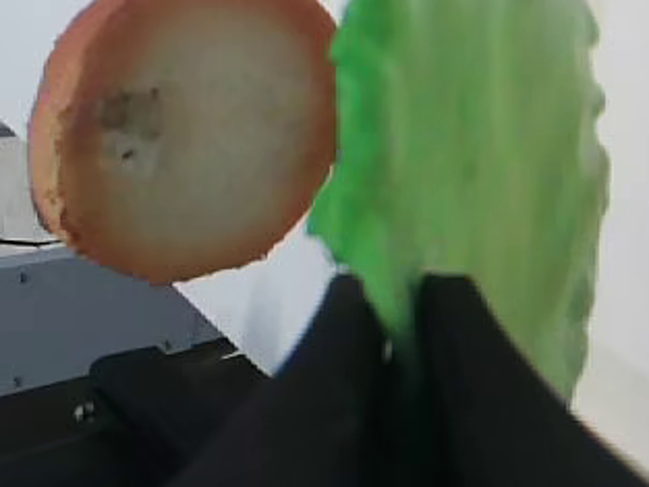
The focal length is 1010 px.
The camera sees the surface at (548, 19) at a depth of 15cm.
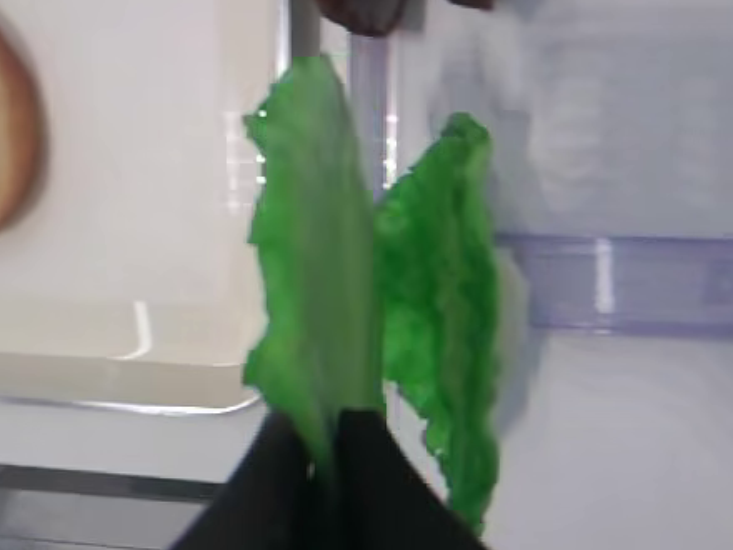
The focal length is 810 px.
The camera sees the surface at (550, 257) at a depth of 28cm.
